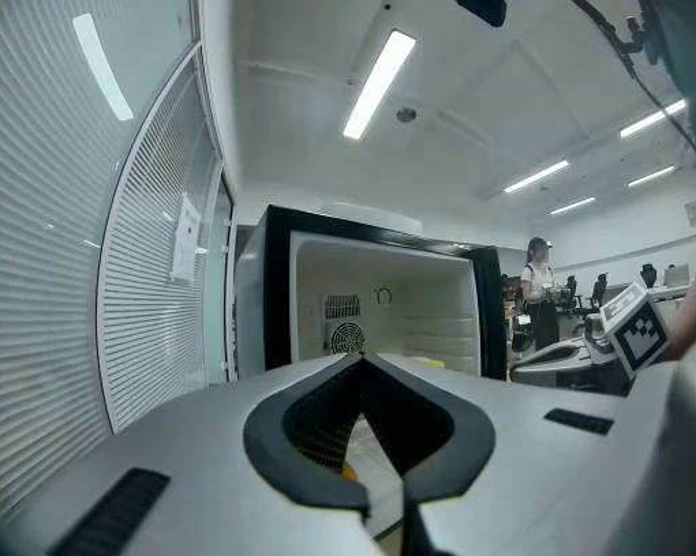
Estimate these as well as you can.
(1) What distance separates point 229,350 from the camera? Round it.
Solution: about 2.3m
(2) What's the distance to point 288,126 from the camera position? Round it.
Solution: about 2.2m
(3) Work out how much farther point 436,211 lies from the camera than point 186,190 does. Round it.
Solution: about 2.6m
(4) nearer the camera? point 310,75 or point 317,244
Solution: point 317,244
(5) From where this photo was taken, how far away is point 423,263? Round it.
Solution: about 0.3m
